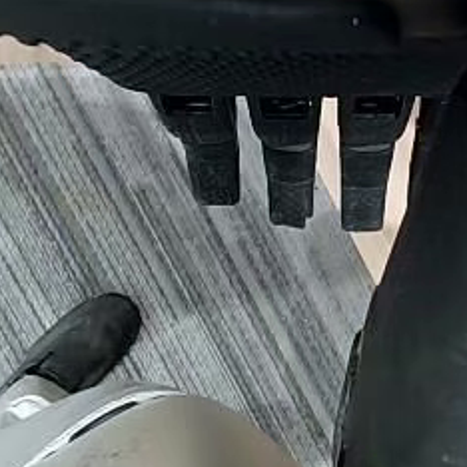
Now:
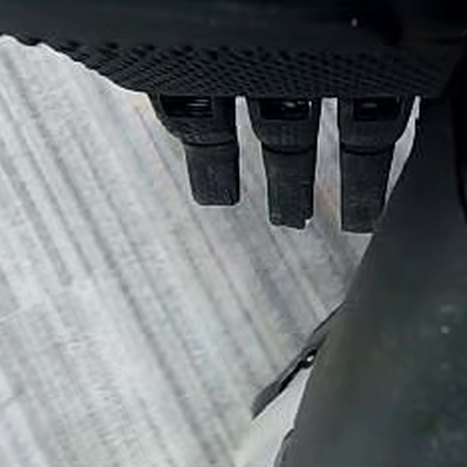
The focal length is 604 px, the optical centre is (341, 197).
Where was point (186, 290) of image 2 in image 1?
out of view
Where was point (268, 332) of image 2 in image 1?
out of view
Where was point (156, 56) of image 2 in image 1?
on the gripper
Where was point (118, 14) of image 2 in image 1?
on the gripper
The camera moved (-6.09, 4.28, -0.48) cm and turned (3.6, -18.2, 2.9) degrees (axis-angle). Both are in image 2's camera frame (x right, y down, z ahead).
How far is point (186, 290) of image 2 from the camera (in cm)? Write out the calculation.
Same point in image 1: out of view, so can't triangulate
Depth ~ 58.6 cm
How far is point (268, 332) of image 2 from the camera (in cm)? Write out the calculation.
Same point in image 1: out of view, so can't triangulate
Depth ~ 58.6 cm
